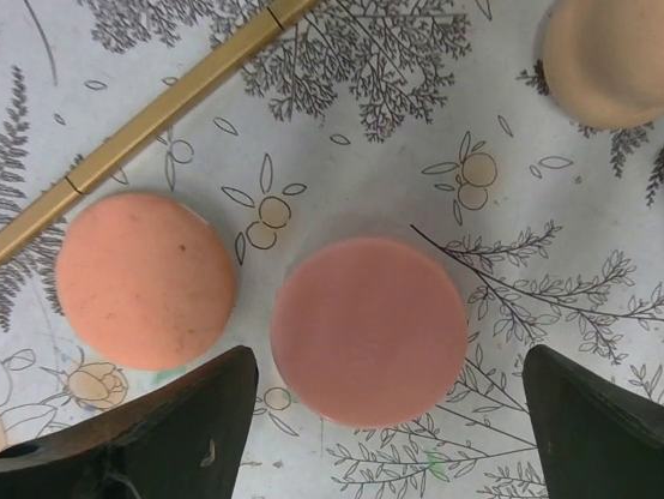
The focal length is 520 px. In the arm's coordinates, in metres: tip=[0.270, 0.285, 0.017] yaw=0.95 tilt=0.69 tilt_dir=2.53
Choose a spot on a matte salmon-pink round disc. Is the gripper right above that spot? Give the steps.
Matte salmon-pink round disc: pixel (370, 326)
Spot straight below the gripper: (389, 357)
Gap right in the image: about -0.005 m
Gap up in the image: about 0.010 m
Image right, in the arm's axes = (cos(yaw), sin(yaw)) = (cos(0.95), sin(0.95)) = (0.582, 0.813)
Image up, in the arm's axes = (-sin(yaw), cos(yaw)) = (-0.813, 0.582)
Move = gap right * image right + gap up * image up = -0.005 * (0.582, 0.813) + 0.010 * (-0.813, 0.582) = (-0.011, 0.002) m
Target = tip + move = (0.270, 0.285) + (-0.011, 0.002) = (0.259, 0.287) m
Length of the move = sqrt((-0.011)^2 + 0.002^2) = 0.011 m
Lined up (within 0.02 m)? 0.011 < 0.02, so yes
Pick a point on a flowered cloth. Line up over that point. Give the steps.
Flowered cloth: pixel (658, 342)
Spot straight below the gripper: (389, 357)
Gap right in the image: about 0.083 m
Gap up in the image: about 0.001 m
Image right, in the arm's axes = (cos(yaw), sin(yaw)) = (cos(0.95), sin(0.95)) = (0.582, 0.813)
Image up, in the arm's axes = (-sin(yaw), cos(yaw)) = (-0.813, 0.582)
Move = gap right * image right + gap up * image up = 0.083 * (0.582, 0.813) + 0.001 * (-0.813, 0.582) = (0.047, 0.068) m
Target = tip + move = (0.270, 0.285) + (0.047, 0.068) = (0.317, 0.353) m
Length of the move = sqrt(0.047^2 + 0.068^2) = 0.083 m
Lined up before the move (within 0.02 m)? 0.083 >= 0.02, so no
